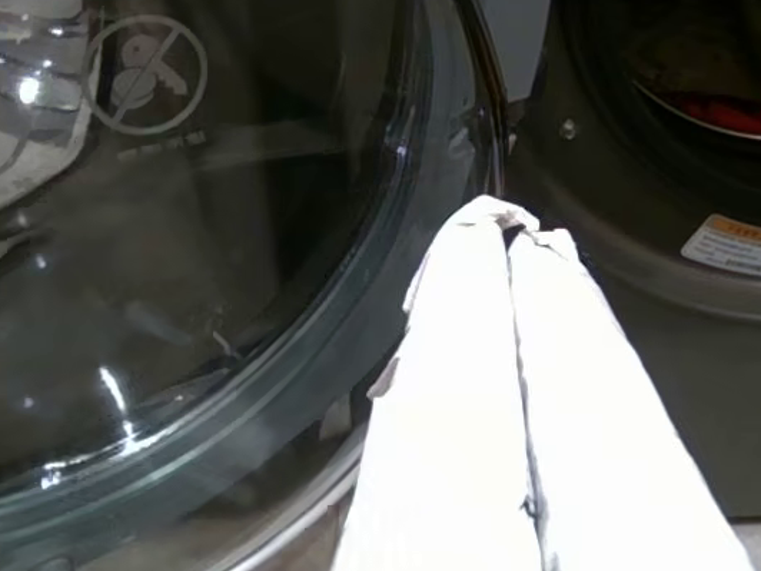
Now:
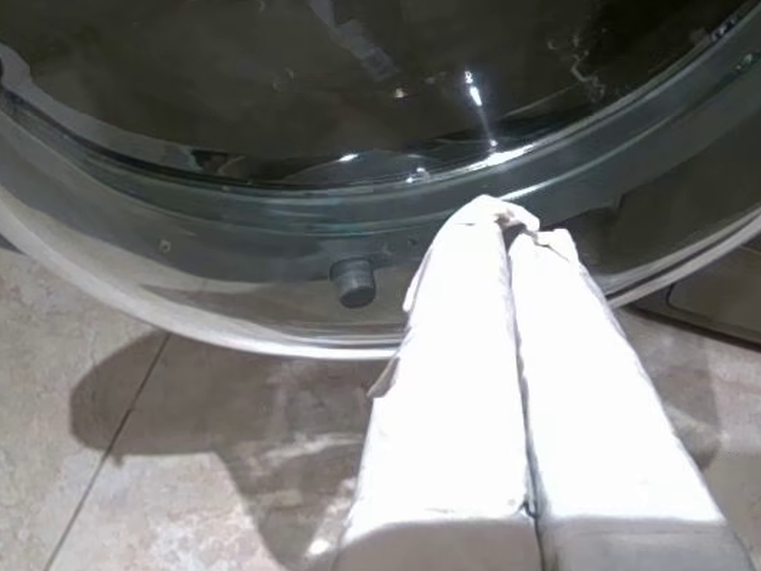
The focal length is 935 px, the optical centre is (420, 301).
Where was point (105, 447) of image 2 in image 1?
out of view
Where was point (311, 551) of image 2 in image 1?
out of view
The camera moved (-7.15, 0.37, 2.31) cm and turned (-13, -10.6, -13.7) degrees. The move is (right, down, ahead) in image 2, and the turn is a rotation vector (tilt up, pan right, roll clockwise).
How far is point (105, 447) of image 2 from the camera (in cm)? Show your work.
Match in image 1: out of view, so can't triangulate
Depth by eye ≈ 77.3 cm
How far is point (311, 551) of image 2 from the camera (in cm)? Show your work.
Match in image 1: out of view, so can't triangulate
Depth by eye ≈ 73.3 cm
